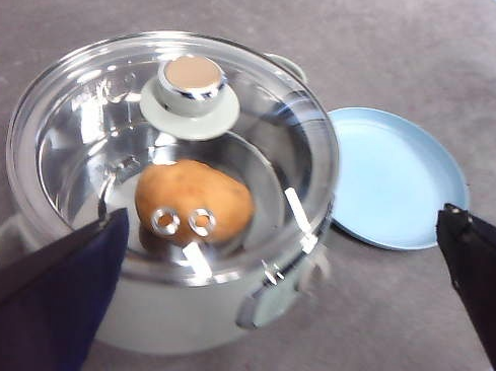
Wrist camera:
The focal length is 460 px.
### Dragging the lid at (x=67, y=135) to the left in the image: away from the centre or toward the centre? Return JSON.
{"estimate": "away from the centre"}

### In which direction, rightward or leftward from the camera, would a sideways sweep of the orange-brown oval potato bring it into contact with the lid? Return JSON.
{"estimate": "leftward"}

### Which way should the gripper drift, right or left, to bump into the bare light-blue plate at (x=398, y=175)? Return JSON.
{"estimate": "right"}

